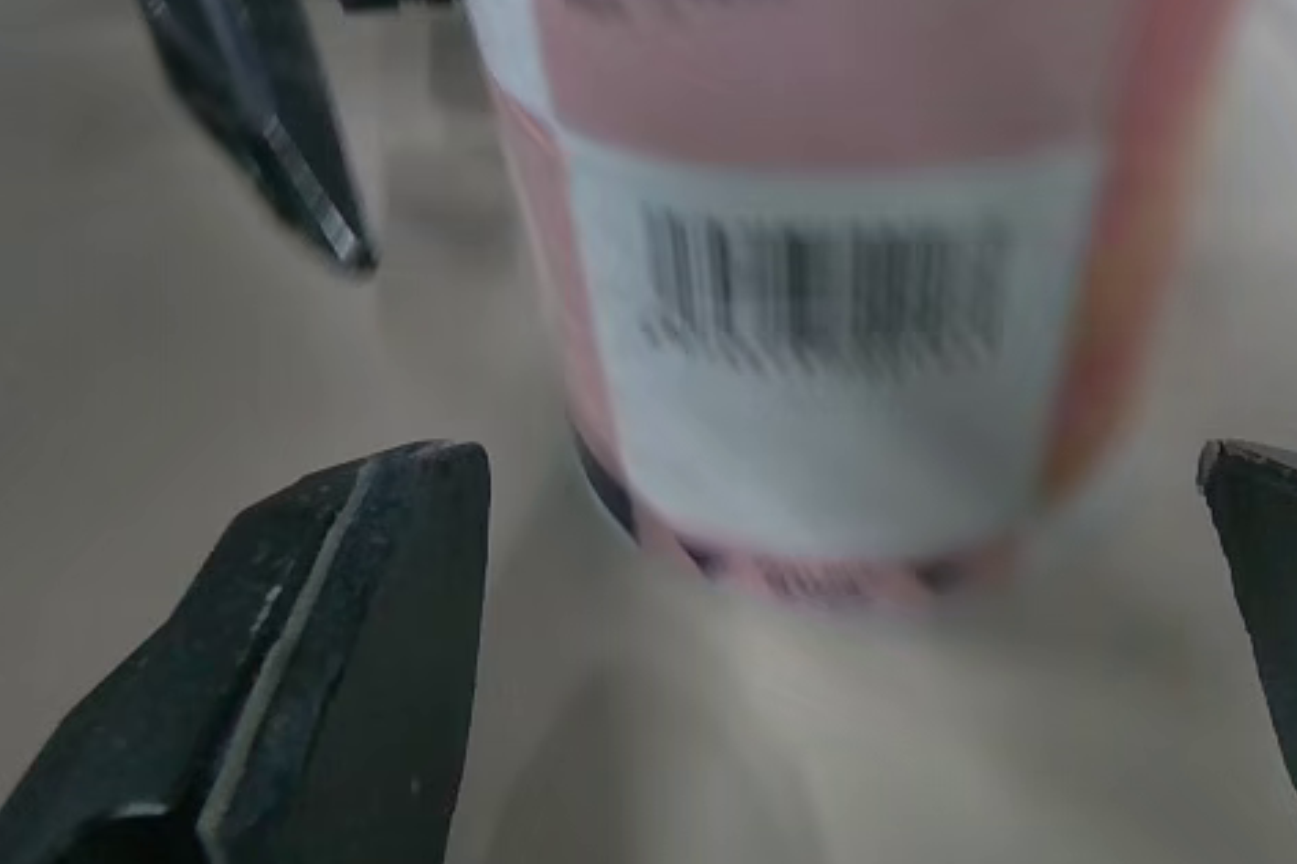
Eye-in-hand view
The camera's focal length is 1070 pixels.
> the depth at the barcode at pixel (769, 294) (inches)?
3.0 in
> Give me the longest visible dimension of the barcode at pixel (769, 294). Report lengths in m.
0.026 m
